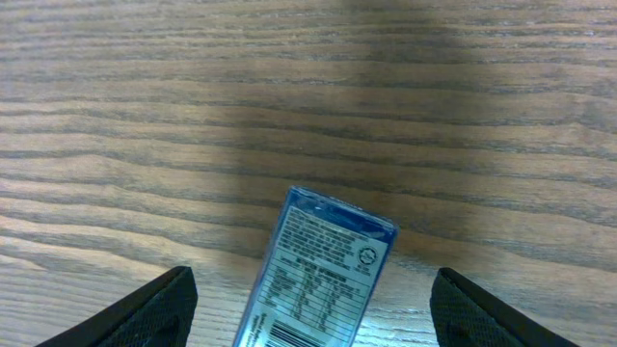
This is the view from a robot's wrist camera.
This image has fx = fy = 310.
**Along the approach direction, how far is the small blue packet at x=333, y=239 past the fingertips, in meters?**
Something like 0.011 meters.

